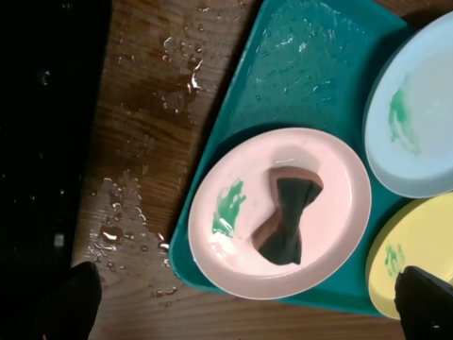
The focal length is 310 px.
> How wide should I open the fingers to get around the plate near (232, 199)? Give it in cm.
18.5 centimetres
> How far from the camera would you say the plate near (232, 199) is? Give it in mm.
294 millimetres
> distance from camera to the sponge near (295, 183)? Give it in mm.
273 millimetres
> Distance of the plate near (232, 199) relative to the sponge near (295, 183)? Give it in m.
0.063 metres
